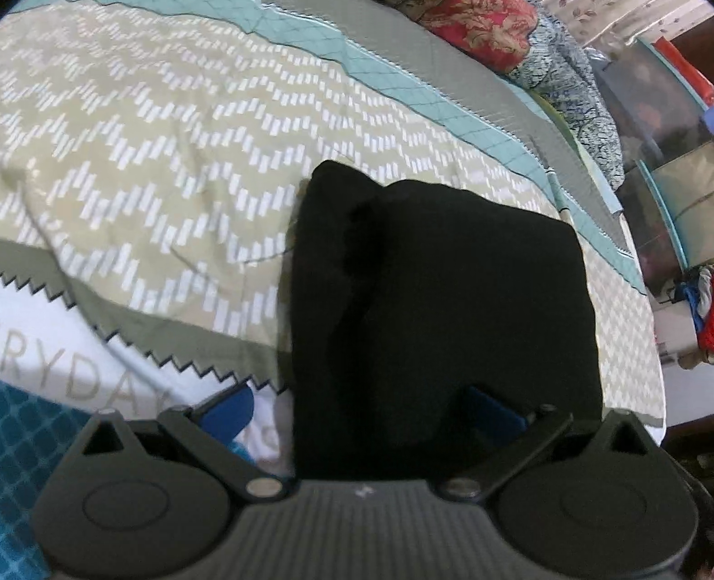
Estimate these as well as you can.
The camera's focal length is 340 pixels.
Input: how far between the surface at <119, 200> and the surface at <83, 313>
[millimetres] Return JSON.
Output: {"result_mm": 56}
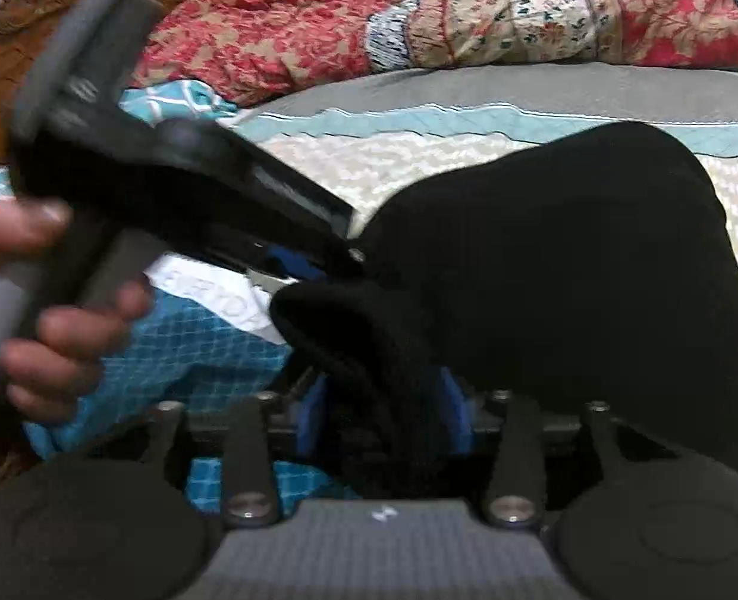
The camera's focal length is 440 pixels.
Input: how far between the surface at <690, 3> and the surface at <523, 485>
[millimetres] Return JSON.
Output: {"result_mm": 736}
